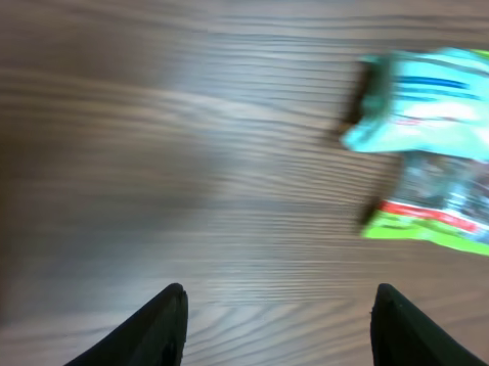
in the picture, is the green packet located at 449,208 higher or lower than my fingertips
higher

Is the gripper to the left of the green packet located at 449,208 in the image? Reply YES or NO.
YES

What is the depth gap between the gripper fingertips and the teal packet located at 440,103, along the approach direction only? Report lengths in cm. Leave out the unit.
14.9

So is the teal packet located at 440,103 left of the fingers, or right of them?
right

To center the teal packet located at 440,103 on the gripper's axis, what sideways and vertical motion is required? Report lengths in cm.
11.0 to the right, 2.5 up

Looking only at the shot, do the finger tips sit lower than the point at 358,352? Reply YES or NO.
NO

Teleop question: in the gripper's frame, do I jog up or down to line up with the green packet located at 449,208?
down

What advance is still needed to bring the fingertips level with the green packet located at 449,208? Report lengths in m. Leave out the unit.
0.168

